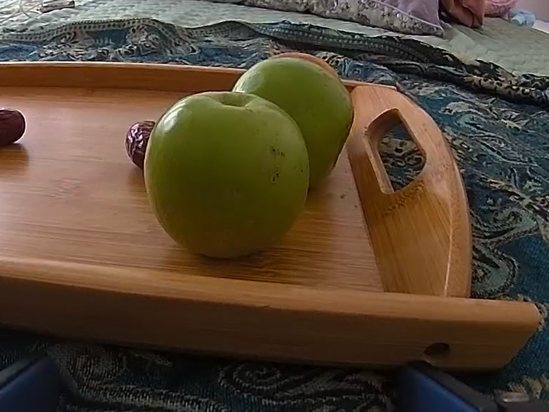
Which side of the image is free of the wooden tray at [43, 234], right or left?

right

For the longest reach from an image edge to the wooden tray at [43, 234], should the arm enter from the right or left edge?

right

